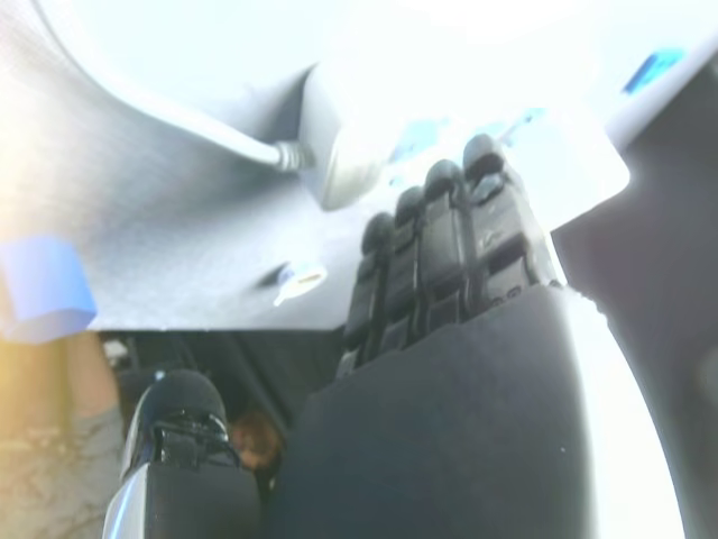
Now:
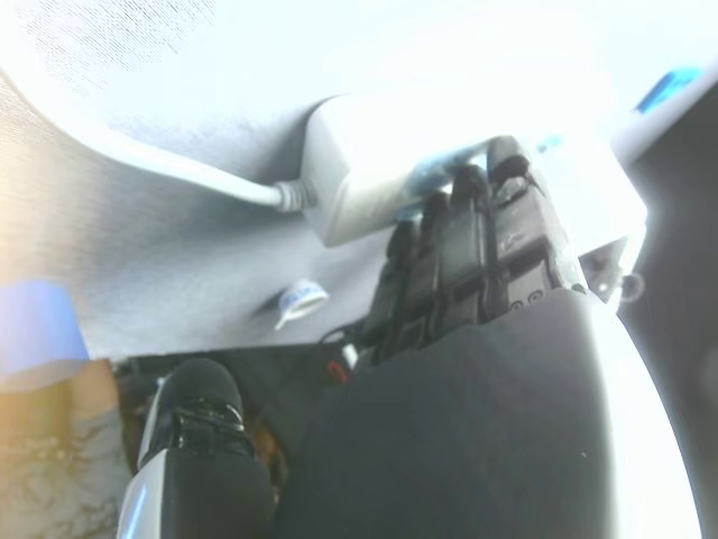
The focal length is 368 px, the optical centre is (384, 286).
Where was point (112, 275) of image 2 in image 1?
[117, 237]
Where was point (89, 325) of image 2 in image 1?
[95, 289]
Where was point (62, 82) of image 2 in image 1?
[78, 25]
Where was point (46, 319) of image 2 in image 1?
[56, 272]
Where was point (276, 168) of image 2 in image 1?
[276, 129]
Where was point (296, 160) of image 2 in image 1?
[294, 122]
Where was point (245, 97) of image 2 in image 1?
[247, 52]
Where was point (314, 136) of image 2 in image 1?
[311, 99]
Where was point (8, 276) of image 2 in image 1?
[19, 230]
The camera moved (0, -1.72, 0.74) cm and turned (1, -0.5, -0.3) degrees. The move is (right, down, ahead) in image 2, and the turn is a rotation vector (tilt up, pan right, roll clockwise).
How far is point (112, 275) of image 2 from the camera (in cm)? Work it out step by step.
Same point in image 1: (117, 237)
Lens distortion: small
Without the rotation = (117, 237) rotated by (-1, 0.5, 0.3) degrees = (123, 242)
Parallax in y = 242 - 275 = -33 px
Pixels from centre = 242 - 286 = -44 px
Depth = (focal length * move down - pixels from centre * move ahead) / parallax = (368 * (-1.72) - (-44) * 0.74) / (-33) = (-632.96 - (-32.56)) / (-33) = -600.4 / (-33) = 18.2 cm
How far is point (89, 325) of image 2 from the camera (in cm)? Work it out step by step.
Same point in image 1: (95, 289)
Lens distortion: small
Without the rotation = (95, 289) rotated by (-1, 0.5, 0.3) degrees = (100, 294)
Parallax in y = 294 - 325 = -31 px
Pixels from centre = 294 - 286 = 8 px
Depth = (focal length * move down - pixels from centre * move ahead) / parallax = (368 * (-1.72) - 8 * 0.74) / (-31) = (-632.96 - 5.92) / (-31) = -638.88 / (-31) = 20.6 cm
